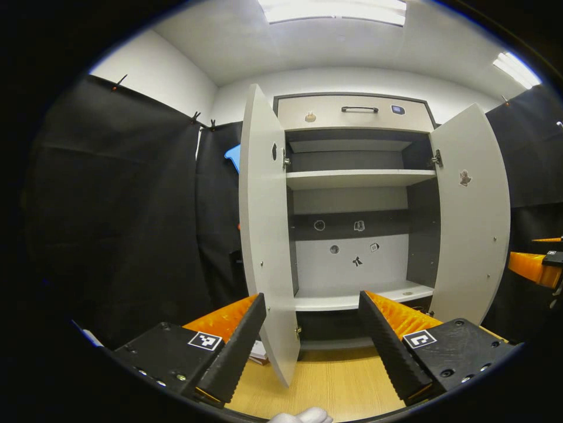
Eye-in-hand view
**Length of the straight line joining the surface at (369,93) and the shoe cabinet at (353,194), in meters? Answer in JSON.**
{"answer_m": 0.433}

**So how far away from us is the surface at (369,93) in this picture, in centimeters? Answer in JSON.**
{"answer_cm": 42.9}

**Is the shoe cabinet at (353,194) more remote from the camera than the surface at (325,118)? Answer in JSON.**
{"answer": true}

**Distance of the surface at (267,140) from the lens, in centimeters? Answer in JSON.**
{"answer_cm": 32.4}

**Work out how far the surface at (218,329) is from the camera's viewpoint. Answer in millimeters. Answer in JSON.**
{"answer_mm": 93}

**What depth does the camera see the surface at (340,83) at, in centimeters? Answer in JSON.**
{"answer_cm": 124.6}

